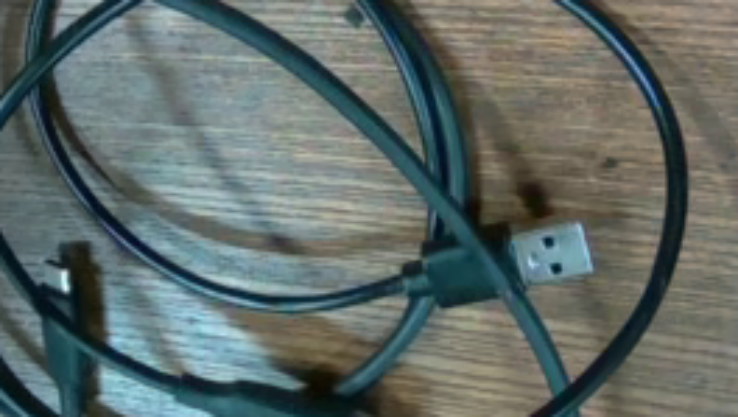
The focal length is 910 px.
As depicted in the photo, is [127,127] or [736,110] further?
[127,127]

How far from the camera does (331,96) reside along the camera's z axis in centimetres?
15.0

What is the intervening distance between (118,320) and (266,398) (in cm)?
4.4

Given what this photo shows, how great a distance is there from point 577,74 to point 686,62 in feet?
0.059

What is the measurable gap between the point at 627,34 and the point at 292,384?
10.1 cm

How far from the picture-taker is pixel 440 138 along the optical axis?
6.88 inches

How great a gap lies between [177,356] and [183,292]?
17 mm

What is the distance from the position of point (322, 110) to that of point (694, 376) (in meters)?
0.091

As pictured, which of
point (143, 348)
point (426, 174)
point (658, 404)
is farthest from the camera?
point (143, 348)

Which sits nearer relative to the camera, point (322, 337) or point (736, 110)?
point (736, 110)

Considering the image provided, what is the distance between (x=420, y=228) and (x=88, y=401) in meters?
0.098

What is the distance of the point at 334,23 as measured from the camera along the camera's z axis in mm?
175

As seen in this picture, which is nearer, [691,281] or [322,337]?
[691,281]

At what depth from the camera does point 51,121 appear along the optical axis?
0.194m

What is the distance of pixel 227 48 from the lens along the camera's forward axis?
7.11 inches

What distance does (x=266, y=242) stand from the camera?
0.634 feet

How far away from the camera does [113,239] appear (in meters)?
0.193

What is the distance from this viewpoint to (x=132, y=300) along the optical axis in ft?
0.676

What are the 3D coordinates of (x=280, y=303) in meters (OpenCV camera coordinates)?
(-0.019, 0.020, 0.188)

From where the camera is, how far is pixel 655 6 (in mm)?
163

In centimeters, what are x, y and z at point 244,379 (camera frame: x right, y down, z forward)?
(-2.7, 3.7, 19.2)

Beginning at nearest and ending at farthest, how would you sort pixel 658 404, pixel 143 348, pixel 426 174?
pixel 426 174 < pixel 658 404 < pixel 143 348

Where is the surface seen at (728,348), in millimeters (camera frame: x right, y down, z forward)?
(69, 27, 180)
